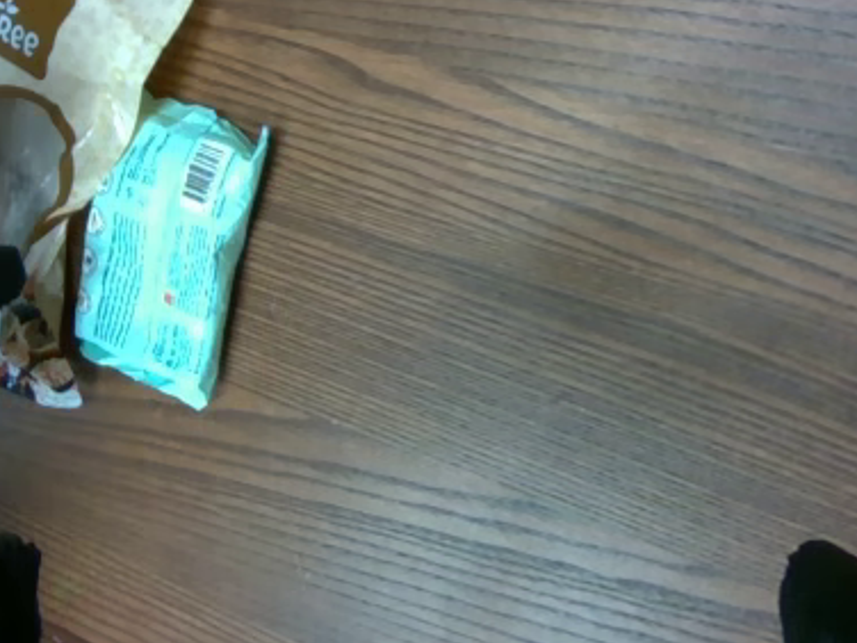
Not the length, the width: how wide is the green wipes packet seen at (174, 197)?
A: 0.331 meters
B: 0.151 meters
C: 0.031 meters
D: 0.069 meters
=> D
Please estimate the real-world length of the green wipes packet seen at (174, 197), taking its longest visible dimension.
A: 0.817 meters
B: 0.232 meters
C: 0.435 meters
D: 0.124 meters
=> D
Tell me the distance from the viewpoint to the tan PanTree snack bag seen at (33, 19).
A: 0.144 meters
B: 0.305 meters
=> B
how far away is the green wipes packet seen at (174, 197) from the camera in this shot
A: 0.309 meters
B: 0.110 meters
C: 0.065 meters
D: 0.184 meters
=> A
